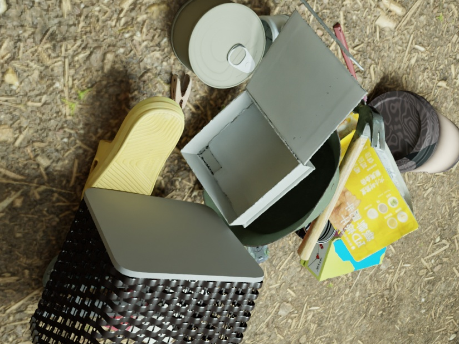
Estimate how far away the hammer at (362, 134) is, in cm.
97.0
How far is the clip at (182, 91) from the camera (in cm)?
82.1
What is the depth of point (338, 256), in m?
1.202
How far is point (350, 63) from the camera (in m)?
0.993
